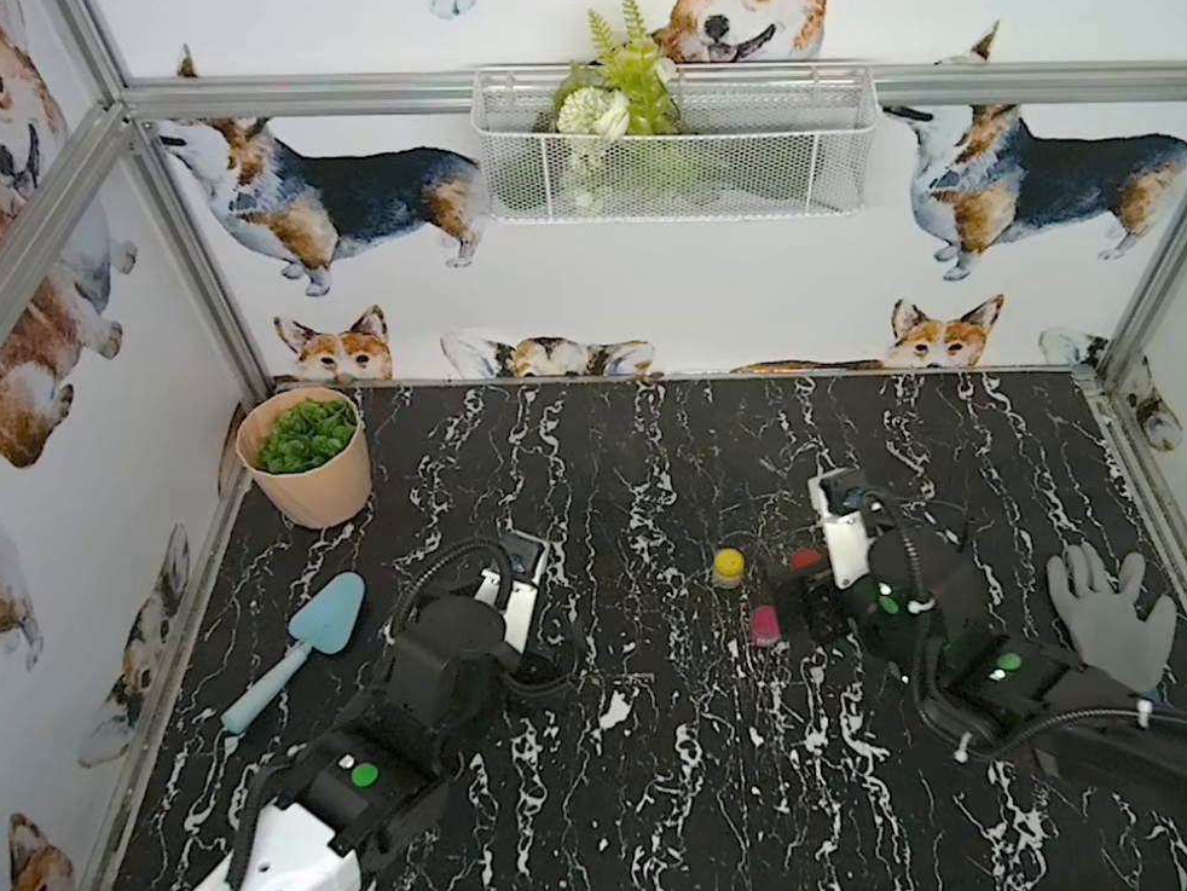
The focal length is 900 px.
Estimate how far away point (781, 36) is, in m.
0.938
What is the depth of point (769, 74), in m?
0.939
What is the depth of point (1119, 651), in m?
0.967
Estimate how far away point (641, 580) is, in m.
1.035
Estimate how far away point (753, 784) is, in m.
0.884
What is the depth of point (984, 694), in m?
0.603
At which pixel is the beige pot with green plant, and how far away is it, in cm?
(305, 450), 101.5 cm
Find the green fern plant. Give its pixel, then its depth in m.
(632, 88), 0.841 m
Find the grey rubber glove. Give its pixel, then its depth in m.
(1124, 643), 0.966 m
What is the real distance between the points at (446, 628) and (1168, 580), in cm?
85.3
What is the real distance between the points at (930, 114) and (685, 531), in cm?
54.9
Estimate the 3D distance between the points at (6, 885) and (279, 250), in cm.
72.1
